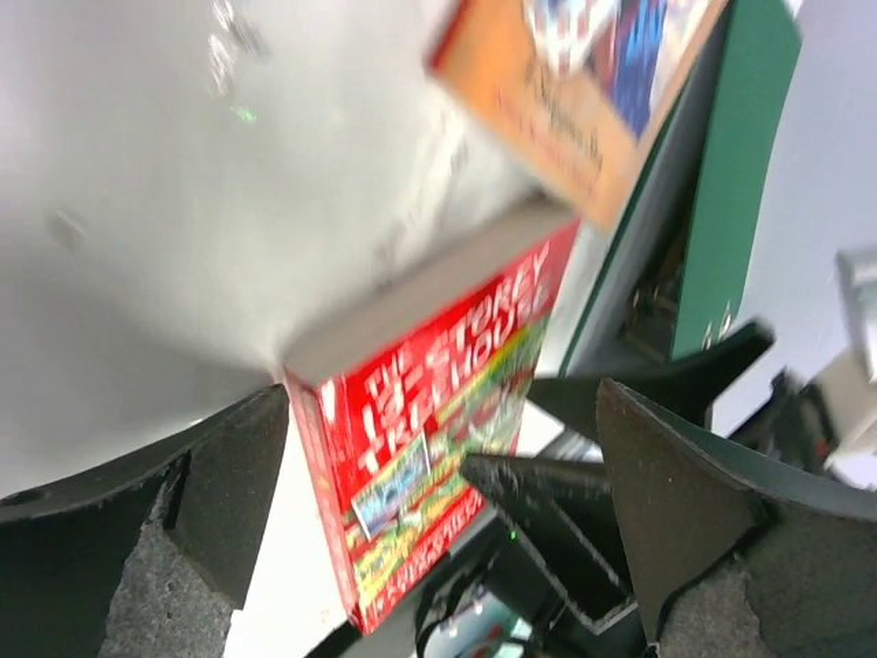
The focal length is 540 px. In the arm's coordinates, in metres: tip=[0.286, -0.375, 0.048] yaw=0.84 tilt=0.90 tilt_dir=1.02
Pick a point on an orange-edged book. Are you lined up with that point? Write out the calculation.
Orange-edged book: pixel (577, 81)
Going straight down, the gripper lands at: (385, 365)
Error right in the picture: about 0.100 m
Error up in the picture: about 0.056 m
Picture right, in the arm's axes = (cos(yaw), sin(yaw)) = (cos(0.84), sin(0.84)) = (0.667, 0.745)
Picture up, in the arm's axes = (-sin(yaw), cos(yaw)) = (-0.745, 0.667)
Move = error right * picture right + error up * picture up = 0.100 * (0.667, 0.745) + 0.056 * (-0.745, 0.667) = (0.025, 0.112) m
Target = tip + move = (0.286, -0.375) + (0.025, 0.112) = (0.311, -0.263) m
Distance to move = sqrt(0.025^2 + 0.112^2) = 0.115 m
Lined up (within 0.02 m)? 0.115 >= 0.02, so no
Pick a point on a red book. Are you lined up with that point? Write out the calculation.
Red book: pixel (413, 383)
Going straight down, the gripper lands at: (385, 365)
Error right in the picture: about 0.012 m
Error up in the picture: about -0.018 m
Picture right, in the arm's axes = (cos(yaw), sin(yaw)) = (cos(0.84), sin(0.84)) = (0.667, 0.745)
Picture up, in the arm's axes = (-sin(yaw), cos(yaw)) = (-0.745, 0.667)
Move = error right * picture right + error up * picture up = 0.012 * (0.667, 0.745) + (-0.018) * (-0.745, 0.667) = (0.021, -0.003) m
Target = tip + move = (0.286, -0.375) + (0.021, -0.003) = (0.307, -0.378) m
Distance to move = sqrt(0.021^2 + (-0.003)^2) = 0.021 m
Lined up (within 0.02 m)? 0.021 >= 0.02, so no
